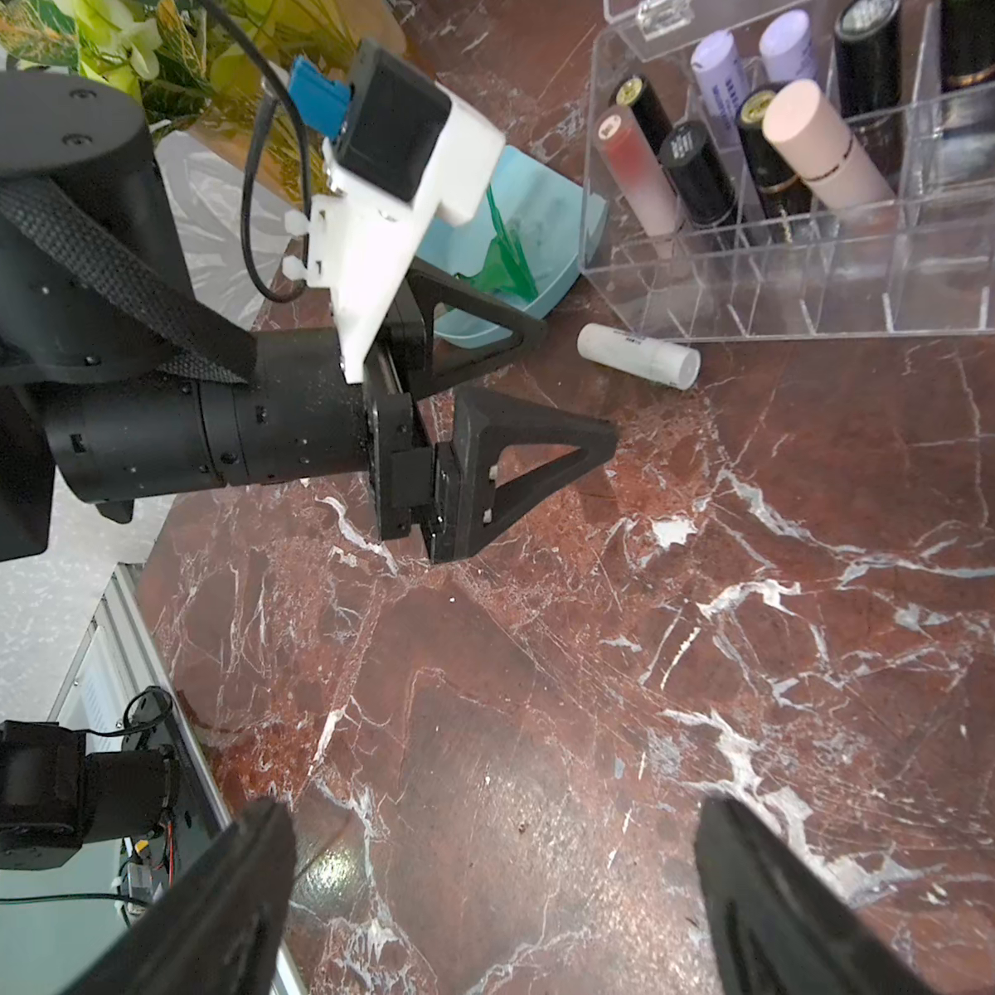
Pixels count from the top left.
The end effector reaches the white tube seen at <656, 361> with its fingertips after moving 8 centimeters to the right, 2 centimeters up and 22 centimeters forward.
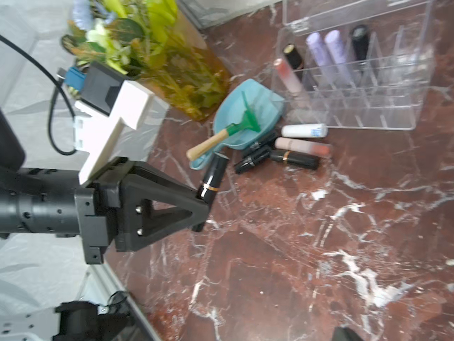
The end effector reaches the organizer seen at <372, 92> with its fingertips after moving 19 centimeters to the right, 6 centimeters up and 30 centimeters forward.
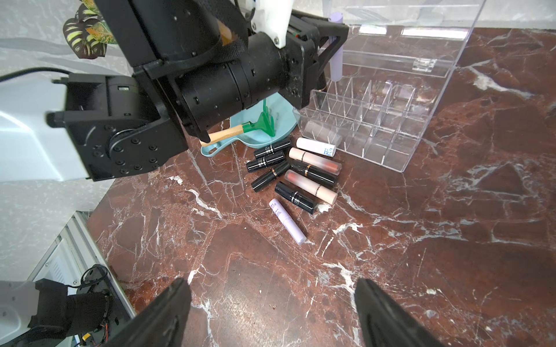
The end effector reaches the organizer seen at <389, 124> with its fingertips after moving 19 centimeters to the right, 1 centimeter up and 26 centimeters forward.
